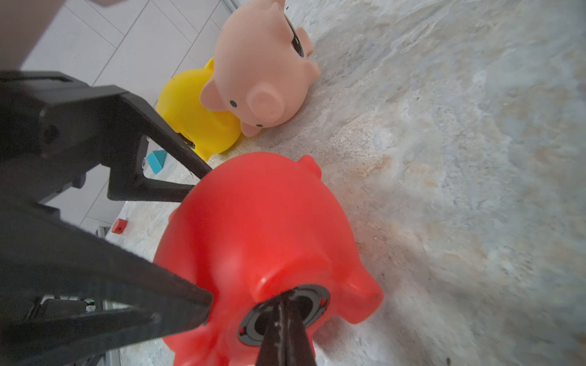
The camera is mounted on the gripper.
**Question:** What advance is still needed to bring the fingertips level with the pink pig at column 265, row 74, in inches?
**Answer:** 6.1 inches

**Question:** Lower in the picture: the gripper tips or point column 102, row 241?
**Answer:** The gripper tips

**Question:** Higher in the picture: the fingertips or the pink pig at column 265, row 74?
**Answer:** The pink pig at column 265, row 74

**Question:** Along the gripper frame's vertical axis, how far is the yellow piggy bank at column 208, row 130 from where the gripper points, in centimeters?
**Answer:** Up: 4.0 centimeters

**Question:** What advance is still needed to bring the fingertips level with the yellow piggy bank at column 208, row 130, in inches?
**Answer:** 7.8 inches

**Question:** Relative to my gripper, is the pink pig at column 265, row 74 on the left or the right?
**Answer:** Left

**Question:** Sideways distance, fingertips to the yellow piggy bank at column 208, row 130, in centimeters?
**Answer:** Left: 9.6 centimeters

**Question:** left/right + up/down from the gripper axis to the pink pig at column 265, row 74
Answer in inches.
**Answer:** Left: 0.7 inches, up: 3.8 inches

